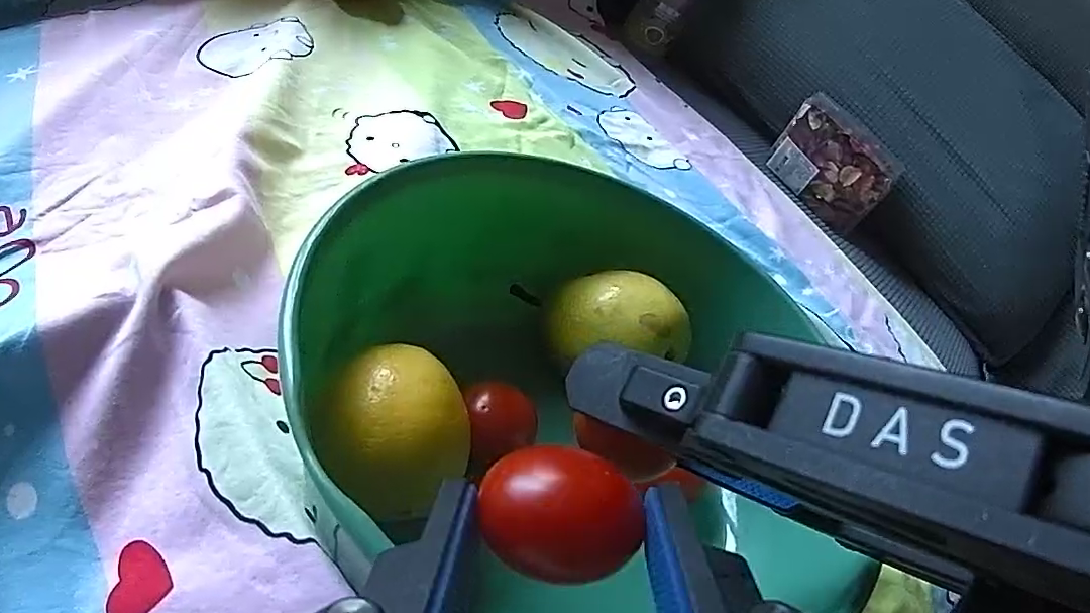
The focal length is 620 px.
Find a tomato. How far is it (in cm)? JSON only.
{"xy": [558, 514], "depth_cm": 10.9}
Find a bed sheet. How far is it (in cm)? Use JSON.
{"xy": [48, 177], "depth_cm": 20.4}
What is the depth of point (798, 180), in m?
0.596
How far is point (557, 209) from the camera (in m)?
0.256
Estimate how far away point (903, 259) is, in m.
0.618
